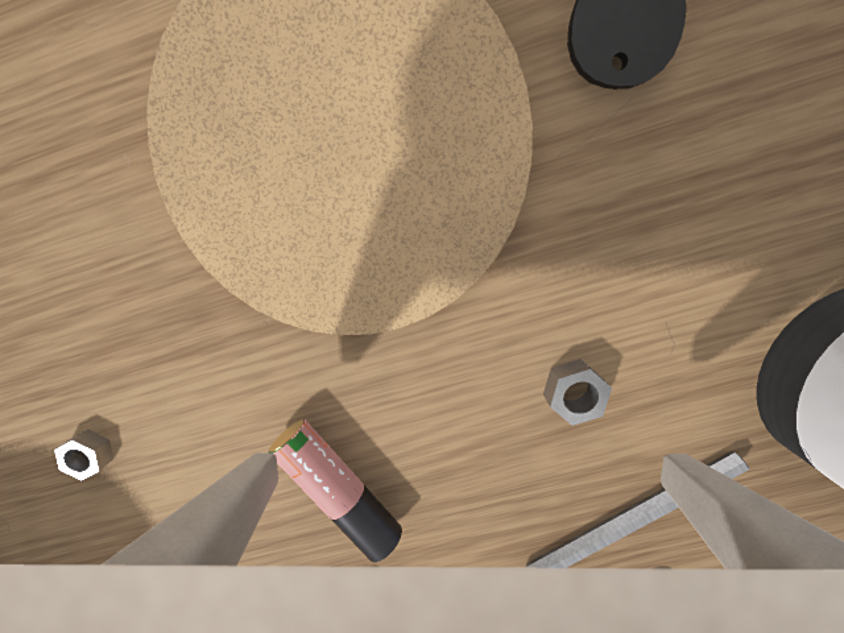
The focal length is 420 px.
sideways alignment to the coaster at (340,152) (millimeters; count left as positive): 33
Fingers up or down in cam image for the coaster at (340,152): up
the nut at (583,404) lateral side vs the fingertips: right
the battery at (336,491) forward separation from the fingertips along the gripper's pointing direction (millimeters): 15
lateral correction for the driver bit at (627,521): right
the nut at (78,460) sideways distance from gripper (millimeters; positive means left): 125
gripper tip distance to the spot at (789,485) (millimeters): 116
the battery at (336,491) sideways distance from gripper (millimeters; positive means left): 38
